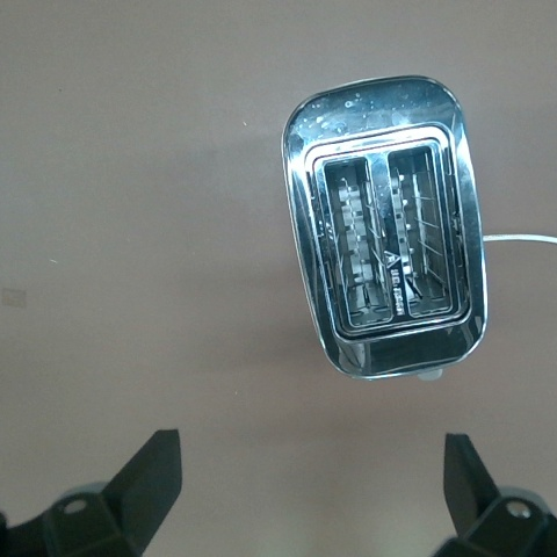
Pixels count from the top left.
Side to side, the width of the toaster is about 15.4 cm.
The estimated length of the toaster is 24.7 cm.
